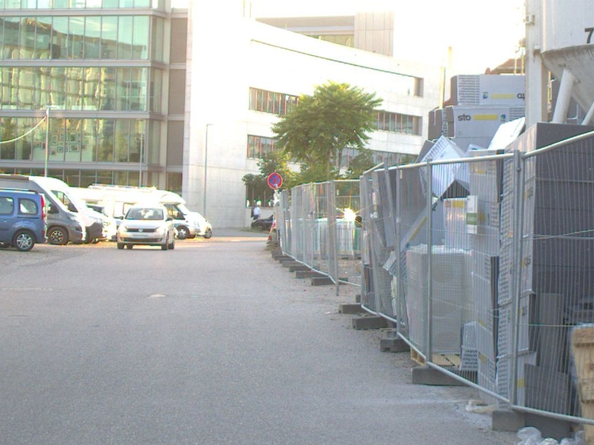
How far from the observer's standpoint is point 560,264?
42.0 ft

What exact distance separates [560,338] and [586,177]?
1100 millimetres

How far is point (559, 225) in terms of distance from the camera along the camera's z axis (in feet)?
42.2

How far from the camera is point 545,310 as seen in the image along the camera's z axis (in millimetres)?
12936

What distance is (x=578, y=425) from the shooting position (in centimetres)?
1202

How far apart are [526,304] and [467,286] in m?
4.18

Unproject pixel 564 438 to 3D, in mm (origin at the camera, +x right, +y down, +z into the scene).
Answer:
(1721, 1387, 12181)

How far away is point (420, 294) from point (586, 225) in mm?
6963

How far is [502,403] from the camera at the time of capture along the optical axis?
14.7 metres

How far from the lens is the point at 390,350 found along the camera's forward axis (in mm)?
22272

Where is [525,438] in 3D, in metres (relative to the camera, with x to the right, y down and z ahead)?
(1.56, 1.46, 12.89)

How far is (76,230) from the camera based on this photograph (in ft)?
229

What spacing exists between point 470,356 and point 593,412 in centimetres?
597

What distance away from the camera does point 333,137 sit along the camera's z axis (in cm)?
7062

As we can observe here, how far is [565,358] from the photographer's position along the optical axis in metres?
12.7

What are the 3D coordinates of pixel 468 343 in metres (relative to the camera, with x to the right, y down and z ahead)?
(1.62, 1.14, 17.78)
